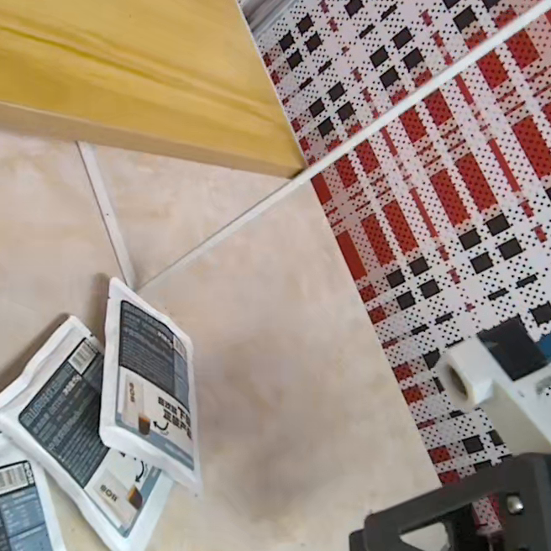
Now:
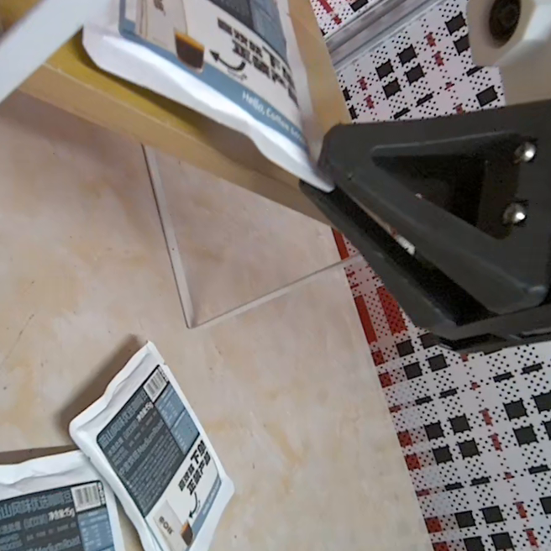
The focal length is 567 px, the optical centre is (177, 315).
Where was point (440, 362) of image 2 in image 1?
[432, 288]
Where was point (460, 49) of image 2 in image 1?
out of view
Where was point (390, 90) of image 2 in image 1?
[352, 7]
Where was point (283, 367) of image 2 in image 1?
[248, 317]
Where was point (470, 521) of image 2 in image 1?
[479, 445]
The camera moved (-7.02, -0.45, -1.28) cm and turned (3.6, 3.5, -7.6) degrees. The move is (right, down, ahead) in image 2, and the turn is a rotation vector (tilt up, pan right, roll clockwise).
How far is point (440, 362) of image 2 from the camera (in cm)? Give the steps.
Same point in image 1: (432, 288)
Lens distortion: small
Without the rotation = (432, 288) rotated by (-3.6, -3.5, 7.6) degrees = (391, 355)
Parallax in x = 391 − 440 = -49 px
Pixels from centre = 391 − 177 = 214 px
Depth = (focal length × move right − pixels from centre × move ahead) / parallax = (567 × (-7.02) − 214 × (-1.28)) / (-49) = (-3980.34 − (-273.92)) / (-49) = -3706.42 / (-49) = 75.6 cm
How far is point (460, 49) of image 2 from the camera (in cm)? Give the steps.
Same point in image 1: out of view, so can't triangulate
Depth ≈ 75.6 cm
